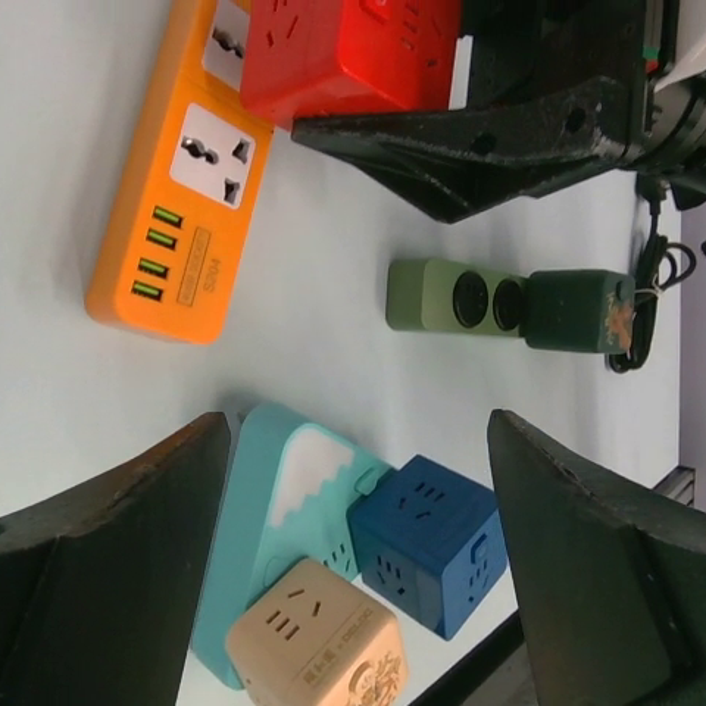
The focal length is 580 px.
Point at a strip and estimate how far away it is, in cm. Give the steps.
Location: (180, 206)
Edge pixels: (129, 149), (260, 183)
Apparent size = √((260 - 129)² + (183 - 149)²) = 135 px
Actual size ≈ 5.5 cm
Depth = focal length × actual size / apparent size = 580 × 5.5 / 135 = 23.6 cm
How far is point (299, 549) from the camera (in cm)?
27.6
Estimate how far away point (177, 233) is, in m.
0.228
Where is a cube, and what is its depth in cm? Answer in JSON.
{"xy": [352, 59], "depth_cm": 18.7}
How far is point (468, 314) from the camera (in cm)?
37.5
